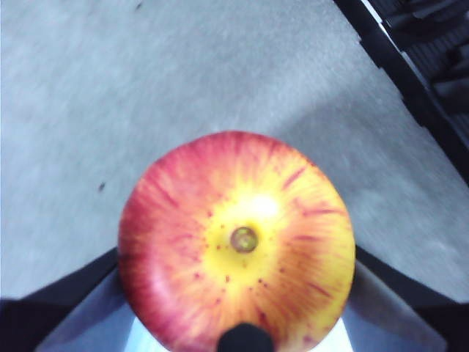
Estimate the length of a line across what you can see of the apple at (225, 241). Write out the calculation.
True size ≈ 7.0 cm
Edge pixels: (119, 242), (353, 240)
Size in the image = √((353 - 119)² + (242 - 240)²) = 234 px
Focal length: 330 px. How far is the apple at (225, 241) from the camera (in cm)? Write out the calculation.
Distance from the camera = focal length · true size / size in the image = 330 · 7.0 / 234 = 9.9 cm
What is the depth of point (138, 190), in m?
0.10
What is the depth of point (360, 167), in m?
0.22
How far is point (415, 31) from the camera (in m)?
0.19
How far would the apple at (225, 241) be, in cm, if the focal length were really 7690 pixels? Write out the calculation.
Distance from the camera = focal length · true size / size in the image = 7690 · 7.0 / 234 = 230.0 cm
